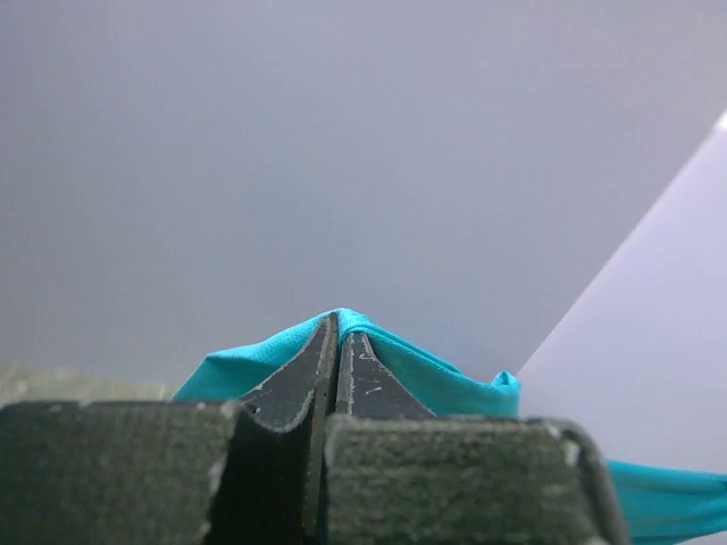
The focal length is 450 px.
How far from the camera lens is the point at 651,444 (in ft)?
2.680

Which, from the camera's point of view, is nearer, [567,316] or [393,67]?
[393,67]

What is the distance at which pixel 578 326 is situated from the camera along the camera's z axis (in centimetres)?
100.4

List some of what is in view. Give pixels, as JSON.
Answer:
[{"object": "teal shirt", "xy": [437, 379]}]

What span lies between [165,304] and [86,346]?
0.151 m

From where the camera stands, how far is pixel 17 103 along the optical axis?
53.6 cm

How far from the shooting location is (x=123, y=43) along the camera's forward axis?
533mm

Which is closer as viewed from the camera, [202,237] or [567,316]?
[202,237]

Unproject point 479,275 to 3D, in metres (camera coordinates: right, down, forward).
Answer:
(0.237, 0.000, 0.894)

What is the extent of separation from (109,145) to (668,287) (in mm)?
993

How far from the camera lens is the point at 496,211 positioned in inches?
32.31

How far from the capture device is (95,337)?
0.732 metres

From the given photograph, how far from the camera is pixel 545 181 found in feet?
2.675

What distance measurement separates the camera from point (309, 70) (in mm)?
605

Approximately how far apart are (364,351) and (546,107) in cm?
75.6

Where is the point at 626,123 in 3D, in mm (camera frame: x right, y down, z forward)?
(478, -275, 795)

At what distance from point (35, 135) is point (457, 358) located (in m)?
0.859
